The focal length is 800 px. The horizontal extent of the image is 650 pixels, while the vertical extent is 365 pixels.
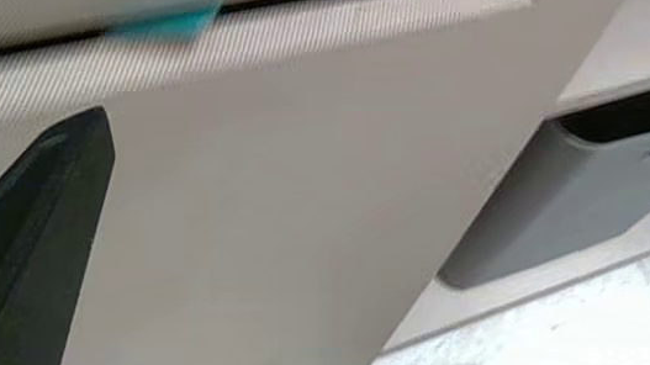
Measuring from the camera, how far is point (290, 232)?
1.218 feet

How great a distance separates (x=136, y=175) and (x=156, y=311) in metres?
0.13

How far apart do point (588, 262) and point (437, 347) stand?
19.0 cm

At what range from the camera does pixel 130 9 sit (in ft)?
0.74

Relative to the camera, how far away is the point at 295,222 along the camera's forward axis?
0.36 m

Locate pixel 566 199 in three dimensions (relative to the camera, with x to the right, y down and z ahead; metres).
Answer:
(0.182, 0.012, 0.604)

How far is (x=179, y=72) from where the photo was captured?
23.7 cm

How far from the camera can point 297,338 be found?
0.53m

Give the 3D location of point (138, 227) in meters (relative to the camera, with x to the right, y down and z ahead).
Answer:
(-0.072, 0.017, 0.309)

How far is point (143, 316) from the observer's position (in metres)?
0.39

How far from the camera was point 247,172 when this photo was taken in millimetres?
305

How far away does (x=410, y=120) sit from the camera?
31.8 cm

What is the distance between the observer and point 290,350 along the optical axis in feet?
1.82

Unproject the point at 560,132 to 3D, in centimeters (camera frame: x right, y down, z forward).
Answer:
(15.3, -3.3, 52.1)

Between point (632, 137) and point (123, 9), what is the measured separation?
1.356 ft

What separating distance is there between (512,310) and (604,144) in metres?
0.35

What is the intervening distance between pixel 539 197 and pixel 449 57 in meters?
0.33

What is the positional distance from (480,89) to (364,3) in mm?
83
